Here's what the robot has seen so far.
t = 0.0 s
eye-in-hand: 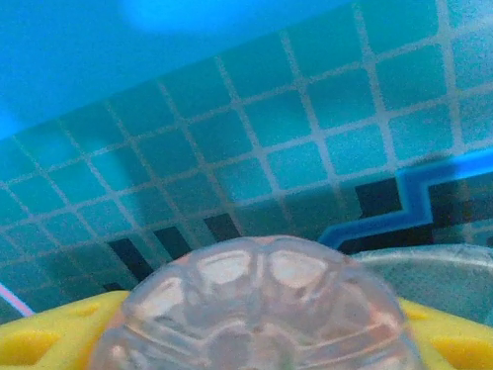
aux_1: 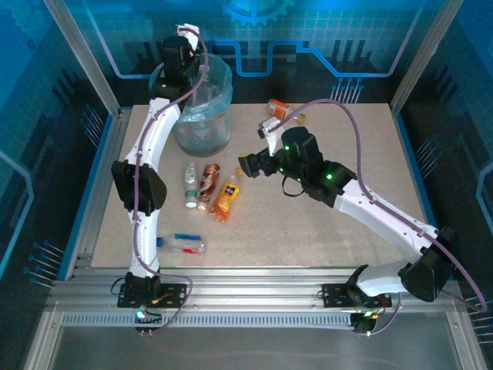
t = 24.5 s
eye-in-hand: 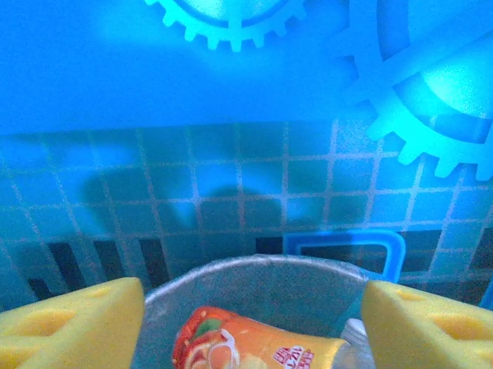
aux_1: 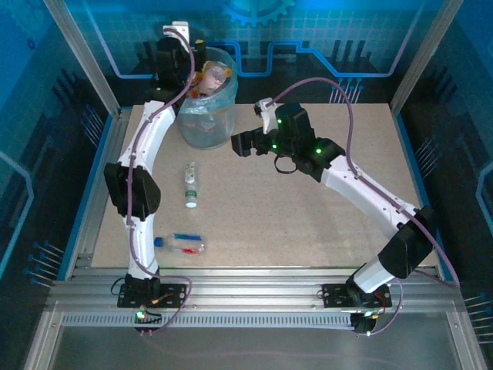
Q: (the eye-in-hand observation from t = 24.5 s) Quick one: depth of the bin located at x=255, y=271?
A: 26.3 cm
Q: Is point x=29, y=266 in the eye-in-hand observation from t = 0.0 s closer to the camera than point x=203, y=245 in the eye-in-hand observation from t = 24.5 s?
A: No
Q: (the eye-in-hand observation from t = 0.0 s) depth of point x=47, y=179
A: 27.1 cm
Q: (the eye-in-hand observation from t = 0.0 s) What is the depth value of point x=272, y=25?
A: 19.3 cm
